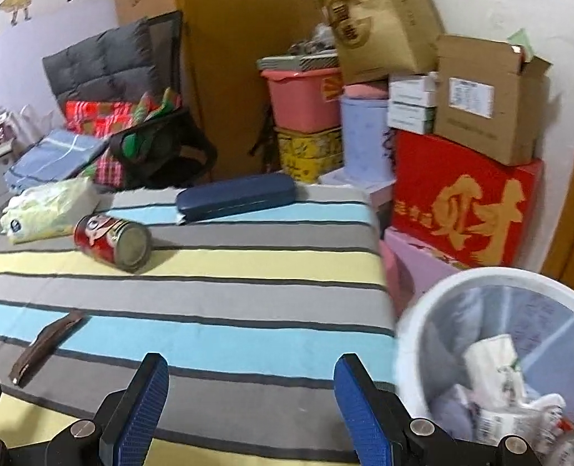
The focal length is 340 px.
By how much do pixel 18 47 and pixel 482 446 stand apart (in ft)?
6.035

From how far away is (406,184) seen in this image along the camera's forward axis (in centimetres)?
91.4

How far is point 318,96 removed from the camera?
3.178ft

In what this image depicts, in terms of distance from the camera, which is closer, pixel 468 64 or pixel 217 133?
pixel 468 64

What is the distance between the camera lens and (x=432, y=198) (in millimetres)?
862

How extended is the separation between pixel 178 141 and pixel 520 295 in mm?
871

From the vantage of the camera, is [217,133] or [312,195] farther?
[217,133]

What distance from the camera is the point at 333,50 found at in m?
0.956

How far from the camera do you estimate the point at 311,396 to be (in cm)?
19.5

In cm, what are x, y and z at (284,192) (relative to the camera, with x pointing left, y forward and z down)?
(0.3, 40.7, -4.8)

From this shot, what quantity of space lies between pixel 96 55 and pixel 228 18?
16.16 inches

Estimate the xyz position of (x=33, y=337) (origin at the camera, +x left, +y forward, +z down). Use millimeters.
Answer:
(230, 237, 89)

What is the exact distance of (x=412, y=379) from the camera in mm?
194

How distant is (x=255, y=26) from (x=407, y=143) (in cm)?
60.0

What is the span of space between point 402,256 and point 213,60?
2.647 feet

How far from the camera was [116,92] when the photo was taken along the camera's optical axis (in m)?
0.798

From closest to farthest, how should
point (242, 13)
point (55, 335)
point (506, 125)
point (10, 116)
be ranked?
point (55, 335) < point (506, 125) < point (242, 13) < point (10, 116)

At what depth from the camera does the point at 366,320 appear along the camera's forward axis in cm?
24.9

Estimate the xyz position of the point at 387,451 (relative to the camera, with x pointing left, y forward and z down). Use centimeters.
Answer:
(-2.6, 6.7, 5.1)

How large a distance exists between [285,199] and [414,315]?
0.724 feet

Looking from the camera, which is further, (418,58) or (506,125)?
(418,58)

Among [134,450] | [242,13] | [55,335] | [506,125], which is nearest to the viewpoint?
[134,450]

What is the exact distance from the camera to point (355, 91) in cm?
91.7
